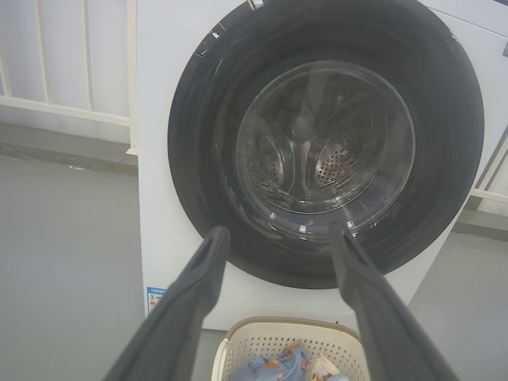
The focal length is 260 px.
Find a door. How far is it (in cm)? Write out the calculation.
Pixel: (450, 133)
Edges: (168, 144), (482, 144)
Span in the image = 482 - 168 = 314 px
Real span ≈ 43.8 cm
Depth = focal length · real span / span in the image = 260 · 43.8 / 314 = 36.3 cm
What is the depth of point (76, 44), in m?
0.955
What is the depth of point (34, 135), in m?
1.107
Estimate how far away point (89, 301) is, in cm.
55.8
